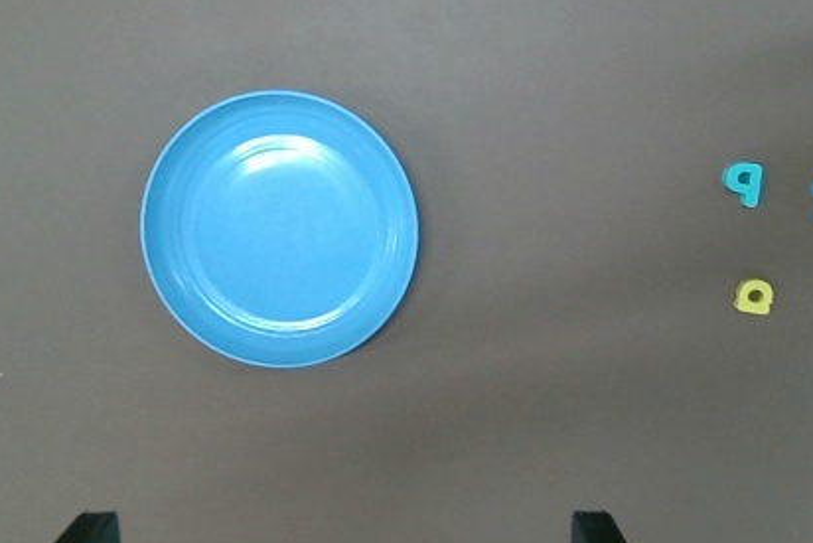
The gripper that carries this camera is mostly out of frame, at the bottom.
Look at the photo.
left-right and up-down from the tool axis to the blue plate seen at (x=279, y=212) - Left: 7.7 cm and up: 4.7 cm.
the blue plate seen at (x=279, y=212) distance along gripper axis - 40.3 cm.
